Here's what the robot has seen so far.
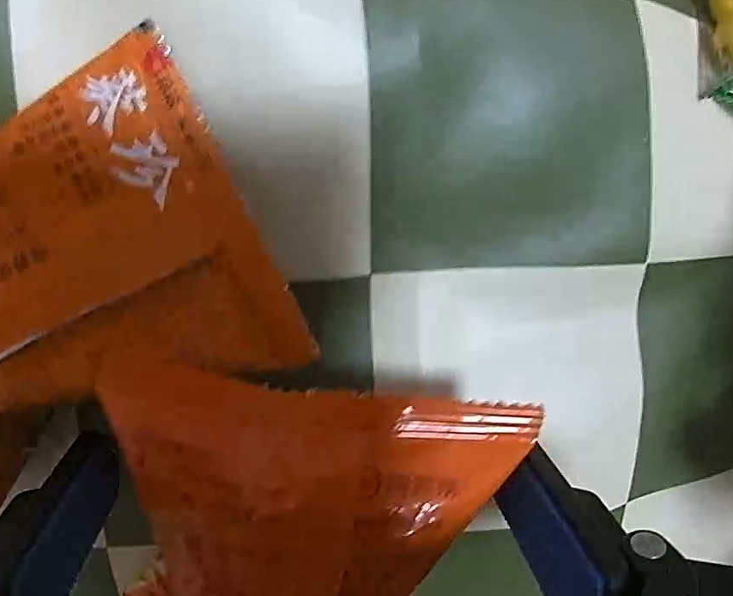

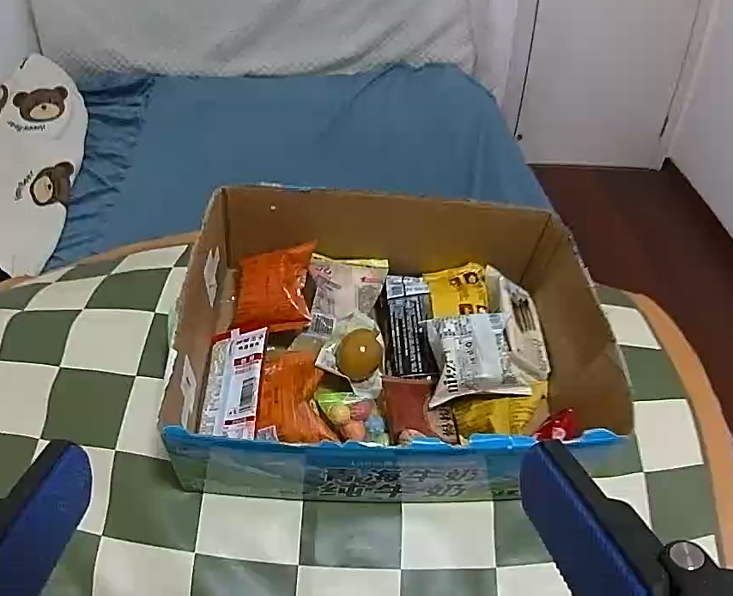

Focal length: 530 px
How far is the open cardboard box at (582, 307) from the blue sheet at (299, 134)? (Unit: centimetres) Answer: 108.1 centimeters
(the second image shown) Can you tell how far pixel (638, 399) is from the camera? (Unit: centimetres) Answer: 48.7 centimeters
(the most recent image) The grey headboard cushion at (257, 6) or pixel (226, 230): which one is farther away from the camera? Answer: the grey headboard cushion at (257, 6)
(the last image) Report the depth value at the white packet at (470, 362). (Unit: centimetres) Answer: 41.9 centimeters
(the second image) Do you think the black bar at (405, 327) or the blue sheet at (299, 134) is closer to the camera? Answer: the black bar
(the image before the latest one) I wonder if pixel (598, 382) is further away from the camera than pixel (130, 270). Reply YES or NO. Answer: YES
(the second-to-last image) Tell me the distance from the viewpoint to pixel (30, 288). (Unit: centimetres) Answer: 8.8 centimeters
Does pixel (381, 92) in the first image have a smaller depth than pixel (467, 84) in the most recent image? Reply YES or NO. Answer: YES
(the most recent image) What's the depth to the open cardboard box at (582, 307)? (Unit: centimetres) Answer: 45.8 centimeters
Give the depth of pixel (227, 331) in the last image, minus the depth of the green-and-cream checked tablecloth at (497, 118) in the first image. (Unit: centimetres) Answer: 37.5 centimeters
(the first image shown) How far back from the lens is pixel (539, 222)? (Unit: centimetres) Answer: 11.0 centimeters
